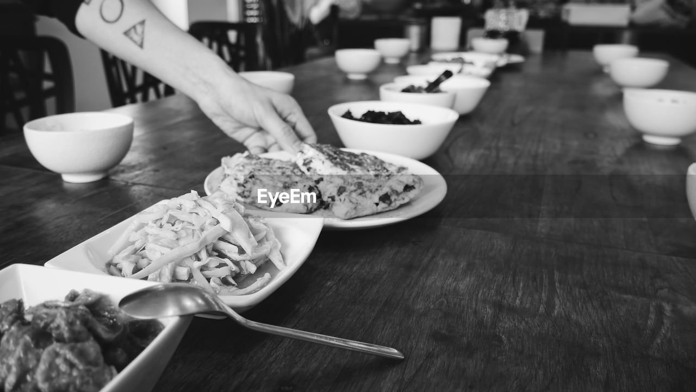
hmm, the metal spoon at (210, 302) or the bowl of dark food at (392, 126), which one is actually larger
That's the metal spoon.

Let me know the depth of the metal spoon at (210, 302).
Somewhere near 42.1 centimeters.

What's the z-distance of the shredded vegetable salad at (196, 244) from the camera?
Roughly 51.9 centimeters from the viewpoint.

